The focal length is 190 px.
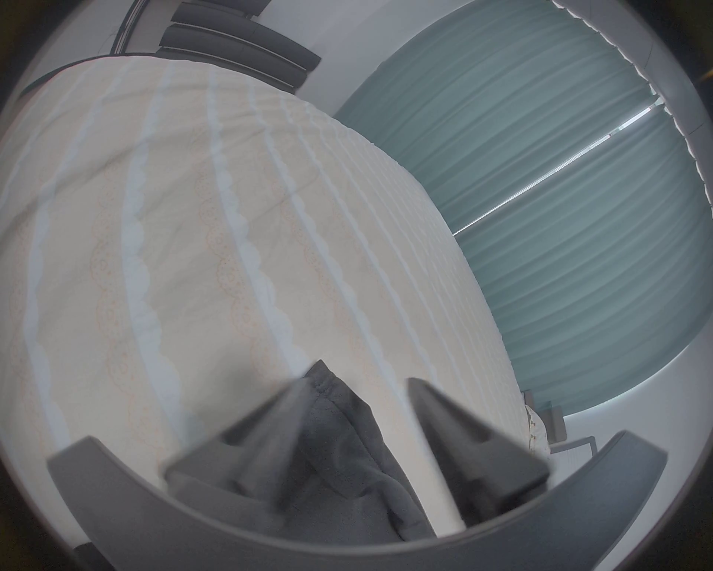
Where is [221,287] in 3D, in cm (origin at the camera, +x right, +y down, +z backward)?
(-8.5, 0.1, -10.8)

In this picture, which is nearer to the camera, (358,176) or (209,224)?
(209,224)

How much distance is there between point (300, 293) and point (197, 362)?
8.7cm

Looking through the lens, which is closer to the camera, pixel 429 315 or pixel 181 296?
pixel 181 296

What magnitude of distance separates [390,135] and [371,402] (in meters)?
1.742

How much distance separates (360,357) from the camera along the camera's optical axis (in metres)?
0.162

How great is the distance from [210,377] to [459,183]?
1.468 meters

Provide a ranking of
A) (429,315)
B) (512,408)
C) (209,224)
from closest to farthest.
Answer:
1. (209,224)
2. (429,315)
3. (512,408)

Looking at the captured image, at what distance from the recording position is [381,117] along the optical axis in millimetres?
1281

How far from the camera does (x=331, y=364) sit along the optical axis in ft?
0.461

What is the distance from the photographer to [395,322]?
0.723ft

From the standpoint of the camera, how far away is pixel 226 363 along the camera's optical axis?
92 millimetres

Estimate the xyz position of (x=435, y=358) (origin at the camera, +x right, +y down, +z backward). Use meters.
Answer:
(0.112, 0.103, -0.251)

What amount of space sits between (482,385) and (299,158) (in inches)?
22.04

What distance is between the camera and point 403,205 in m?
0.479

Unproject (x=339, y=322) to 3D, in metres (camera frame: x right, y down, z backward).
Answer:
(-0.014, 0.032, -0.164)

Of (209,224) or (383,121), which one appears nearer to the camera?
(209,224)

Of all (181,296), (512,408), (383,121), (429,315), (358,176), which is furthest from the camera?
(383,121)

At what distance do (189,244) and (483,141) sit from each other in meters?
1.550

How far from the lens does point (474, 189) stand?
1049mm

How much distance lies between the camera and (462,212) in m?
1.135

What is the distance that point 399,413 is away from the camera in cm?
16.3

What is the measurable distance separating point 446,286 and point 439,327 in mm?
162
